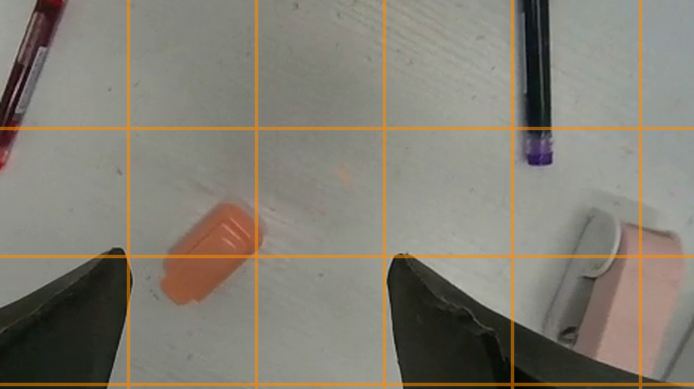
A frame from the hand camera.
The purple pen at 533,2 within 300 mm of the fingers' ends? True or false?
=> True
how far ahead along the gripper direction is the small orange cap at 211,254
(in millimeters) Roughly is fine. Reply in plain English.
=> Roughly 55 mm.
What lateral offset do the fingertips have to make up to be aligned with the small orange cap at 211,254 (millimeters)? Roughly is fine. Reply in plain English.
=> Probably 24 mm left.
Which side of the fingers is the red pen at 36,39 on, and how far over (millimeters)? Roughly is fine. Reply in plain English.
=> Best guess: 92 mm left.
